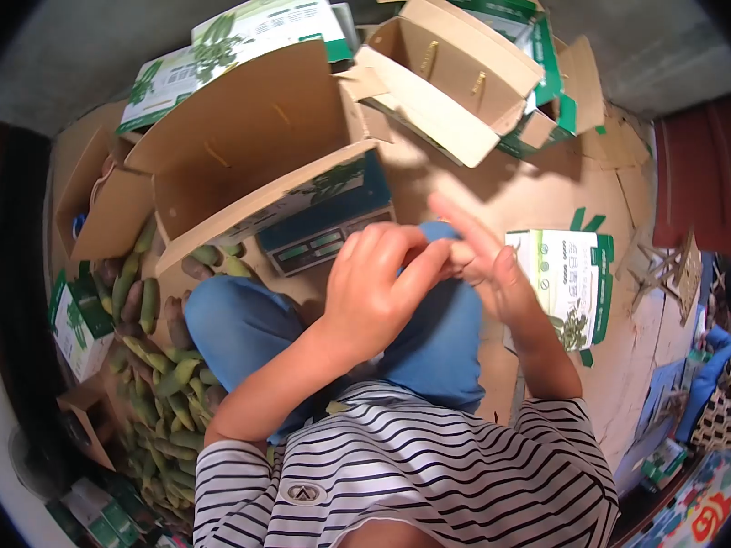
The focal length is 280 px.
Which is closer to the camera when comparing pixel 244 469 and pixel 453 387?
pixel 244 469

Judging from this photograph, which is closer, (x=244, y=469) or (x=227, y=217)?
(x=244, y=469)

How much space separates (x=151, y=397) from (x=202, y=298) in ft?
2.652

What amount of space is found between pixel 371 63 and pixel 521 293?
53.3cm

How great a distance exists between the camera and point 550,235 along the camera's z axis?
614 millimetres

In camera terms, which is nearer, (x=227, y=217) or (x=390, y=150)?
(x=227, y=217)

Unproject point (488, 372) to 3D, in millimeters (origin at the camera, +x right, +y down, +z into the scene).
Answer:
(416, 329, 843)

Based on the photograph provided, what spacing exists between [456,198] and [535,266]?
0.285 m

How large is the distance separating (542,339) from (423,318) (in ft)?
0.459

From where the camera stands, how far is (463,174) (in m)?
0.730

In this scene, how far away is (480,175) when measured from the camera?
0.726 meters

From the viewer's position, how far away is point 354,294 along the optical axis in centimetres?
20.2

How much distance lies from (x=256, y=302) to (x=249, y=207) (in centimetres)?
13.7

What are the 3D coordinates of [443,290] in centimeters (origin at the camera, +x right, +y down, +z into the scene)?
(8.3, 1.7, 29.3)

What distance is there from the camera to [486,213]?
29.60 inches

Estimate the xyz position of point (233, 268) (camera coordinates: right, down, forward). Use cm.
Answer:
(-36.6, -1.6, 72.4)

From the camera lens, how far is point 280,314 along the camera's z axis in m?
0.416

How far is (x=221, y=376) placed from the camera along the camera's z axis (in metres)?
0.349

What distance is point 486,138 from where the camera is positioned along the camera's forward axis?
479 millimetres

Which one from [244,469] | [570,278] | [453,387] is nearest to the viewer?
[244,469]

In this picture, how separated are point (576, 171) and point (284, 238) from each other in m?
0.984

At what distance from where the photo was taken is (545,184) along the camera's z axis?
741mm

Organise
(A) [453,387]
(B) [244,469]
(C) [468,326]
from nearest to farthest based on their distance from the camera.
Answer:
(B) [244,469] < (C) [468,326] < (A) [453,387]
